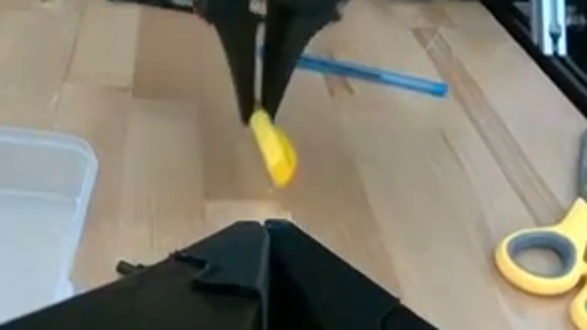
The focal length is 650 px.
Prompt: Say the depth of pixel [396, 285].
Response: Roughly 33.5 cm

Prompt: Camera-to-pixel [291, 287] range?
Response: Roughly 8.4 cm

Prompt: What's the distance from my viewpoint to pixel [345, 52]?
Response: Roughly 52.3 cm

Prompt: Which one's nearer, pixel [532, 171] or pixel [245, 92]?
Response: Pixel [245, 92]

